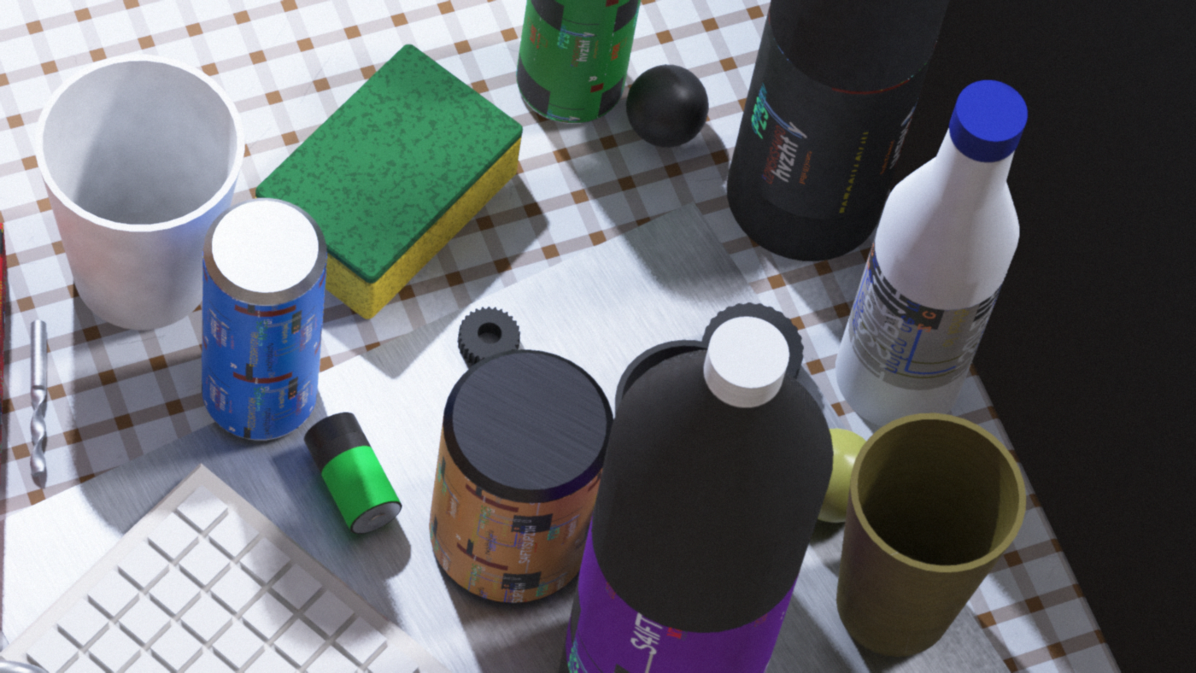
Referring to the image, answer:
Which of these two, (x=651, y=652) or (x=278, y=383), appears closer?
(x=651, y=652)

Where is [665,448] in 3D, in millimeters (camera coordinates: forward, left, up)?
(1417, -26, -43)

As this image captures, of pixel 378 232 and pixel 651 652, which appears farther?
pixel 378 232

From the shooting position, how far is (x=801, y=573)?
168.6 centimetres

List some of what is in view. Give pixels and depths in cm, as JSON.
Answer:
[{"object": "sponge", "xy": [397, 175], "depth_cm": 172.0}, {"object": "cup", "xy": [138, 173], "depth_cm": 171.6}]

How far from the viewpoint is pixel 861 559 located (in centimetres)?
159.9

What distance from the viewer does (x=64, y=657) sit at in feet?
5.291

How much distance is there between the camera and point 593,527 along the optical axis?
1.506 meters

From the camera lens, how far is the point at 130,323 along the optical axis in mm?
1707

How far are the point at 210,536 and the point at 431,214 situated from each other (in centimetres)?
18.5

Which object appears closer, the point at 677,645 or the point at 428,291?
the point at 677,645

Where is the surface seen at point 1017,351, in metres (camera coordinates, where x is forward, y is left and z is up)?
(2.387, -0.270, -0.010)

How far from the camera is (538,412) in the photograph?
1588 mm

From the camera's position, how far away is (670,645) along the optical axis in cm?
150.9

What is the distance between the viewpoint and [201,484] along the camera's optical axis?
5.455 ft

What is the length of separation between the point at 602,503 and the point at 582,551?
7.01 inches

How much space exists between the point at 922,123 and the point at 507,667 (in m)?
0.875

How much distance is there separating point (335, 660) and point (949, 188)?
0.338 meters
